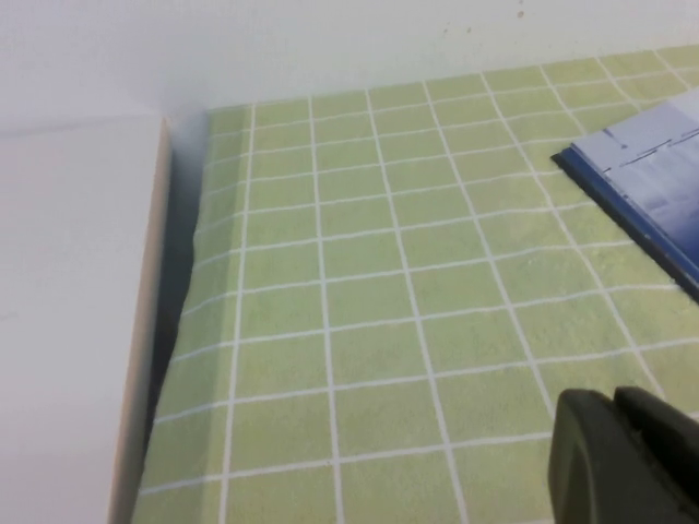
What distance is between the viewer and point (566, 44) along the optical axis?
23.33 inches

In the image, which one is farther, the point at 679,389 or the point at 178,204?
the point at 178,204

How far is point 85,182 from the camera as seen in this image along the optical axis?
52.8 centimetres

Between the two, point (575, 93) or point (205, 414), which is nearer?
point (205, 414)

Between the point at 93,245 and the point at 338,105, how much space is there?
24.7cm

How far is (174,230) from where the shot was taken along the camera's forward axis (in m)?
0.645

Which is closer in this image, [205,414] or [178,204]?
[205,414]

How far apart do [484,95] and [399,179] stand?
14.7 cm

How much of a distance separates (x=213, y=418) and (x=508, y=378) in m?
0.146

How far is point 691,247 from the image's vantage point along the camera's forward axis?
14.95 inches

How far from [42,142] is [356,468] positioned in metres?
0.455

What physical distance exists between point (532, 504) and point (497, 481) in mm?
17

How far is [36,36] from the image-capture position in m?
0.542

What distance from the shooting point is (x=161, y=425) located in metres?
0.328

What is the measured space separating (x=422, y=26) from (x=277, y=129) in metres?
0.152

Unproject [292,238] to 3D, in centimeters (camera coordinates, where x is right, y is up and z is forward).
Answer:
(-3.6, 2.2, 43.9)

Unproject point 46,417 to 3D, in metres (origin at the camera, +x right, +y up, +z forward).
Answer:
(-0.154, -0.076, 0.342)

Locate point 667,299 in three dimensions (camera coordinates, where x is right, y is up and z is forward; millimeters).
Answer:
(171, -15, 353)

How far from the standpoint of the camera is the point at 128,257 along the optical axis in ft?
1.456

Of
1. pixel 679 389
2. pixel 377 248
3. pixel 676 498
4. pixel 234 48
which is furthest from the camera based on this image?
pixel 234 48

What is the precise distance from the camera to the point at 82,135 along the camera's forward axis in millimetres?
594

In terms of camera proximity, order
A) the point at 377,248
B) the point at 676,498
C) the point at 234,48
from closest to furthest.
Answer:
1. the point at 676,498
2. the point at 377,248
3. the point at 234,48

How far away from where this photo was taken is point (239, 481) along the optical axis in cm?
29.7
